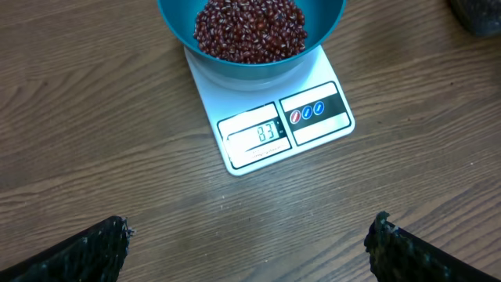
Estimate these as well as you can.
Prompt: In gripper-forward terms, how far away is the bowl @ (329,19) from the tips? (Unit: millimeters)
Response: 186 millimeters

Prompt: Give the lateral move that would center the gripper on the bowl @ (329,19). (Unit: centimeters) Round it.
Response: right by 7 centimeters

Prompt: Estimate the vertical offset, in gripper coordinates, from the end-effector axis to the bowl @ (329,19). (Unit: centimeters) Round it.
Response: up by 7 centimeters

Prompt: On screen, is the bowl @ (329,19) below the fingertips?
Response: no

